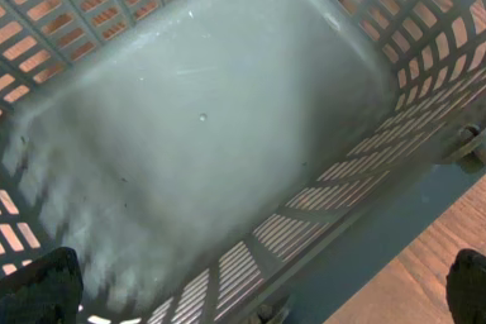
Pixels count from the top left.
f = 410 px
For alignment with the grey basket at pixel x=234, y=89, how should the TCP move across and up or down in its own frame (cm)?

left: 2.6 centimeters / down: 7.4 centimeters

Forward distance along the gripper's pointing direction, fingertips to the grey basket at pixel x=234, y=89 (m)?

0.313 meters

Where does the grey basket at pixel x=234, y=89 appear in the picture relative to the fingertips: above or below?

above

